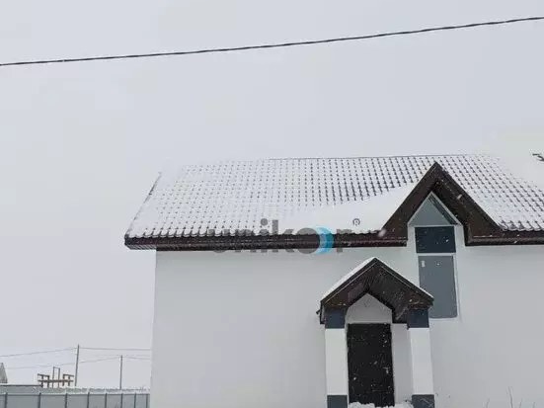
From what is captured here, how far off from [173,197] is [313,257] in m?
4.38

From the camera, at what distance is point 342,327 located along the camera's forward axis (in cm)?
1325

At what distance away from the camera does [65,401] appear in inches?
867

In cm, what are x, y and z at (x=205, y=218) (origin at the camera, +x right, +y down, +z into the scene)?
(-161, 37, 1547)

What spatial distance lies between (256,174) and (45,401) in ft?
33.8

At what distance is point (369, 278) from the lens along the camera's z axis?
525 inches

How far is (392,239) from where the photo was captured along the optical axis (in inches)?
574

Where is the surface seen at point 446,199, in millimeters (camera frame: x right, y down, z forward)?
(4114, -111, 14845)

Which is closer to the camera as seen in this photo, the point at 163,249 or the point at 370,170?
the point at 163,249

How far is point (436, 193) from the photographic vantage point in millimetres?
14997

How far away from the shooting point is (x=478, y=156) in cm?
1895

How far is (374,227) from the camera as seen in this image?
14681 millimetres

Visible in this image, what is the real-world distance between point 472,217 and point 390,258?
2087 mm

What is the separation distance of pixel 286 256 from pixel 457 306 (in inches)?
162

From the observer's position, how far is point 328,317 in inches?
522

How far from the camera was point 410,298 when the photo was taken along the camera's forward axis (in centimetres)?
1320

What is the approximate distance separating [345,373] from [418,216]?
4369 mm

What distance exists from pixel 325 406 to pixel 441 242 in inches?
186

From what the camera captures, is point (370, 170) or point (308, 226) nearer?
point (308, 226)

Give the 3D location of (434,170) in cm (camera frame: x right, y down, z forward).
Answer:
(377, -77, 1464)

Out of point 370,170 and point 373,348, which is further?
point 370,170
